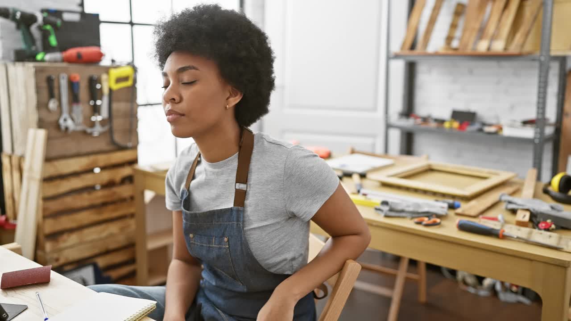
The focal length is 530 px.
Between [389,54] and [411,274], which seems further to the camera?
[389,54]

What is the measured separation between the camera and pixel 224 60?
1.35 metres

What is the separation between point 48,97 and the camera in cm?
251

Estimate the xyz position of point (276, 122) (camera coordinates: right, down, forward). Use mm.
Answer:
(-79, -327, 4594)

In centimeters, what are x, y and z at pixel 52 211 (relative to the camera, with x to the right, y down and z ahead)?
(-115, 25, 261)

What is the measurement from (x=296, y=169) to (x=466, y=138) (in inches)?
123

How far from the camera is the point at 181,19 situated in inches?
54.4

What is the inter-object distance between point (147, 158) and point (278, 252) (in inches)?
109

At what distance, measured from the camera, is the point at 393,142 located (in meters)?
4.37

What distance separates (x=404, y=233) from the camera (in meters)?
1.83

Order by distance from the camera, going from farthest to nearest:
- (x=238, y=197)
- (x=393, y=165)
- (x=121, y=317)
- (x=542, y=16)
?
(x=542, y=16) > (x=393, y=165) > (x=238, y=197) > (x=121, y=317)

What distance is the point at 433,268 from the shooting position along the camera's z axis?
3596mm

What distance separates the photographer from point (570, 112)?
3609 mm

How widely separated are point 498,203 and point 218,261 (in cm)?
120

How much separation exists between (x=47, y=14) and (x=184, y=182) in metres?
1.71

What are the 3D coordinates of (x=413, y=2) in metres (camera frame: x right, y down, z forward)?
(1.01, -1.25, 4.19)

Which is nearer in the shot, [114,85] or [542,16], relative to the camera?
[114,85]

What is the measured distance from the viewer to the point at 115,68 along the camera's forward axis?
279cm

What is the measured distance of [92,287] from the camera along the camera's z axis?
1460 millimetres

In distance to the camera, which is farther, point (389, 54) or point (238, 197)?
point (389, 54)

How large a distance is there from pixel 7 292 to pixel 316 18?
3.55 meters

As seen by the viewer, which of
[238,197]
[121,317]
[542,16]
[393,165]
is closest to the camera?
[121,317]

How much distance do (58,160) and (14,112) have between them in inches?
11.9
